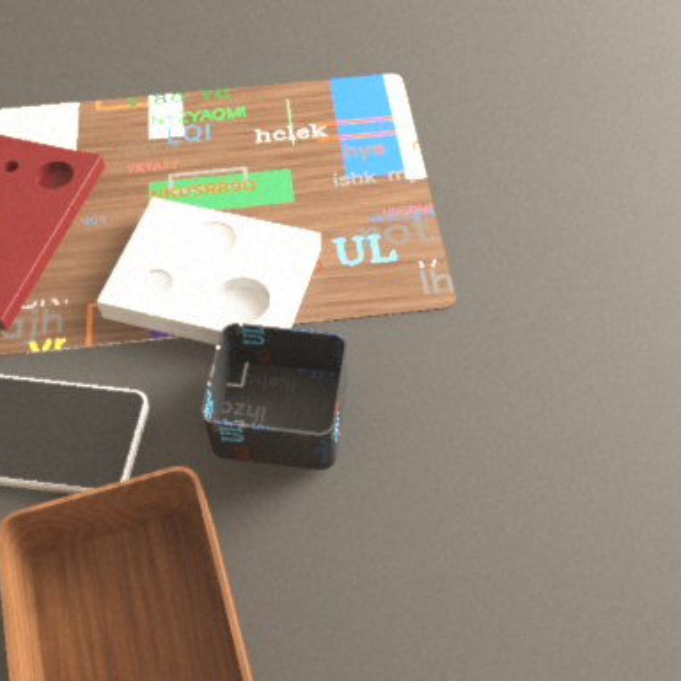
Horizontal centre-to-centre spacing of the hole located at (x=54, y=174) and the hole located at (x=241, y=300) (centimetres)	18 centimeters
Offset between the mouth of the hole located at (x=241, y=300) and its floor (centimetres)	1 centimeter
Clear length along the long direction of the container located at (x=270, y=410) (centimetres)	7 centimeters
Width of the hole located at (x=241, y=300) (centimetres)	4 centimeters
